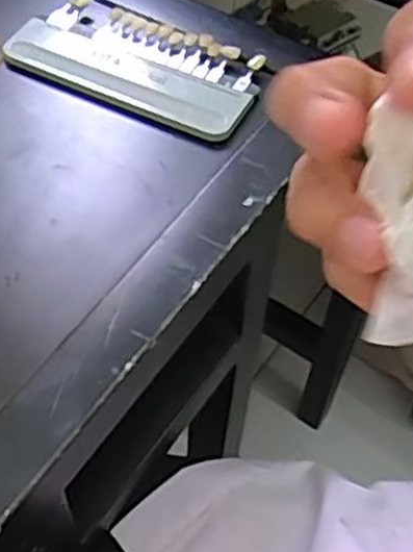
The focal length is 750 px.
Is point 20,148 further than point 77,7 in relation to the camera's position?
No

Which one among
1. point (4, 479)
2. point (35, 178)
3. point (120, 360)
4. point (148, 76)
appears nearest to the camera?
point (4, 479)

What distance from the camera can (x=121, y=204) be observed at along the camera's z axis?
36.8 cm

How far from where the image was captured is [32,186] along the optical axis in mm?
373

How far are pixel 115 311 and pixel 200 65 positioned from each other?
175 millimetres

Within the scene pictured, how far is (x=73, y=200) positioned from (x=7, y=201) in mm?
33

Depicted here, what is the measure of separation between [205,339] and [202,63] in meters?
0.16

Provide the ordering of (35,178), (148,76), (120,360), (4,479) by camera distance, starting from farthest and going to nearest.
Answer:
(148,76) > (35,178) > (120,360) > (4,479)

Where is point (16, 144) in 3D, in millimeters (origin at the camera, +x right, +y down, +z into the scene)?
(-103, -71, 396)

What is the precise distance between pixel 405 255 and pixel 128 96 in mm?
289

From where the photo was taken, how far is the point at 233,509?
412mm

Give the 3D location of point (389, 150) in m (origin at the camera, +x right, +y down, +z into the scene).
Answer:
(0.035, -0.024, 0.147)

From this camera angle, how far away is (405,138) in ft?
0.47

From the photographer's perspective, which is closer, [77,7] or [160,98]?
[160,98]

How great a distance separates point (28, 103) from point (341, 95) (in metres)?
0.30

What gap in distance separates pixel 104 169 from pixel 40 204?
4.0 cm

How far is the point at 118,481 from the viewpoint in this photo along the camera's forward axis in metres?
0.42

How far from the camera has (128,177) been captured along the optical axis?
1.247ft

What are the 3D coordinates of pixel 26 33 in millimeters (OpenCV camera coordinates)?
(-108, -145, 436)

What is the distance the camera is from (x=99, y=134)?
1.310 ft

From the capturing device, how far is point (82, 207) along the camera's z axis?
36.6cm

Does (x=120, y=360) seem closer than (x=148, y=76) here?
Yes

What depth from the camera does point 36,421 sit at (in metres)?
0.30
